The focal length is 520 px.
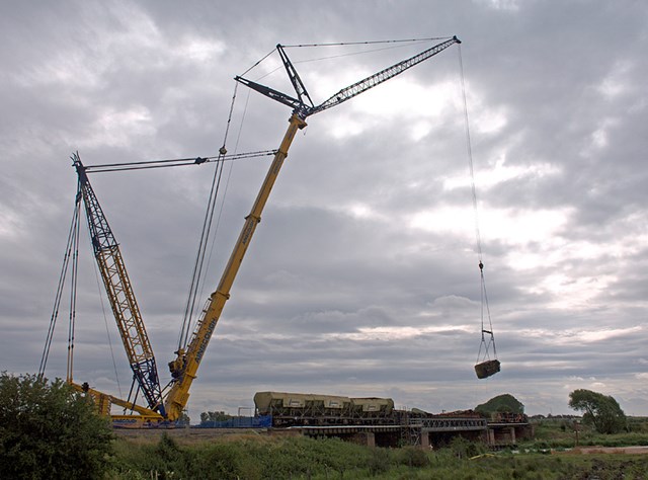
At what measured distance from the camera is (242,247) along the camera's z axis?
163ft

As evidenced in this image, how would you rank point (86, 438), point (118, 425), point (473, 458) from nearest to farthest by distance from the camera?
point (86, 438) → point (118, 425) → point (473, 458)

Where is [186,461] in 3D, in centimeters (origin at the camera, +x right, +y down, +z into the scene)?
(-889, 1433, 3388)

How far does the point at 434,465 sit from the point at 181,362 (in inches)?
955

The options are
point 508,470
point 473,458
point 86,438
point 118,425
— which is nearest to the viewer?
point 86,438

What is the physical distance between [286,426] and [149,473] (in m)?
23.0

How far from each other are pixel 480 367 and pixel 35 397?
2479 cm

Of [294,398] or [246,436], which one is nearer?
[246,436]

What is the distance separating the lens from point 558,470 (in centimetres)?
4122

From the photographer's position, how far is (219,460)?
34.2 metres

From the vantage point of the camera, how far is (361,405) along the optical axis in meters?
63.2

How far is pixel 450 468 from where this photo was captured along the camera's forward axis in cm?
4084

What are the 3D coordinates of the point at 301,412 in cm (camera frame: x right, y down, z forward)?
(-245, 1857, 5625)

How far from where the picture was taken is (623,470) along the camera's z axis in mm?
39562

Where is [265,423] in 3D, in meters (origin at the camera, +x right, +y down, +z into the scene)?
(-5.56, 17.55, 49.94)

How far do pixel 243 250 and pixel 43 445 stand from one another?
30.0 meters

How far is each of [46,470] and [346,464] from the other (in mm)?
27934

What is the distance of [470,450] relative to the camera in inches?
2473

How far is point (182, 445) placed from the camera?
36500 millimetres

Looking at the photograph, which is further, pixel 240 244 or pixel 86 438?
pixel 240 244

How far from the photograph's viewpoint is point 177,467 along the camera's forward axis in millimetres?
32969

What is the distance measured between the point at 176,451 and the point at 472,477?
64.2 ft
